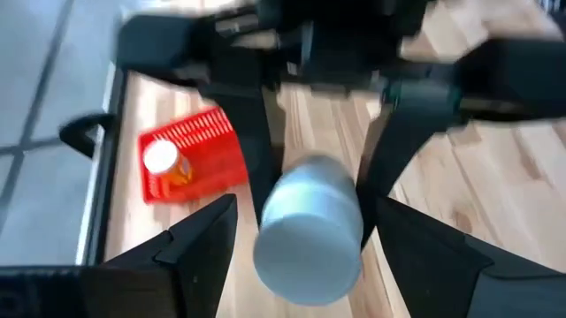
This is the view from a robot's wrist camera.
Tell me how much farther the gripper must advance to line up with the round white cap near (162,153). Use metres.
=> About 0.257 metres.
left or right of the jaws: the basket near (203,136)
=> Left, that's it.
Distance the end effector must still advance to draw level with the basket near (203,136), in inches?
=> About 13.0 inches, forward only.
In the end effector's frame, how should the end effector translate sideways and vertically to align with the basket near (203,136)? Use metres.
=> In the gripper's frame, pointing the fingers straight at the basket near (203,136) calls for a shift of 0.136 metres to the left and 0.059 metres down.
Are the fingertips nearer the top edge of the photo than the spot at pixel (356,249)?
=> Yes.
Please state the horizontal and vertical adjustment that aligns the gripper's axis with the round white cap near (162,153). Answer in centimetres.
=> Move 17.1 centimetres to the left and 6.2 centimetres down.
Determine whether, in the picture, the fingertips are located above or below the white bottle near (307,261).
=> The fingertips appear above the white bottle near (307,261) in the picture.
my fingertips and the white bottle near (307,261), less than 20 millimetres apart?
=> no
